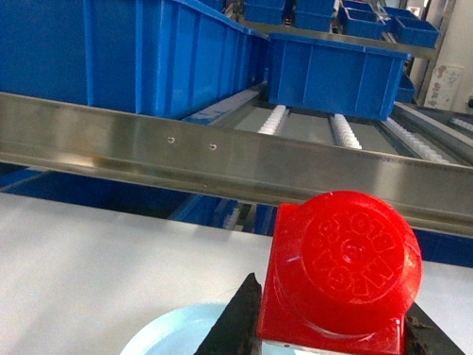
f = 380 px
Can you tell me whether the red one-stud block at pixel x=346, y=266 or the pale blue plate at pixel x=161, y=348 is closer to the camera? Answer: red one-stud block
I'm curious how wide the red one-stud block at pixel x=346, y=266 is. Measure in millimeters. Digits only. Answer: 31
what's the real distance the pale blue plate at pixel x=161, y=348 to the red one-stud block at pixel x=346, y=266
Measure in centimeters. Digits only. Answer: 38.5
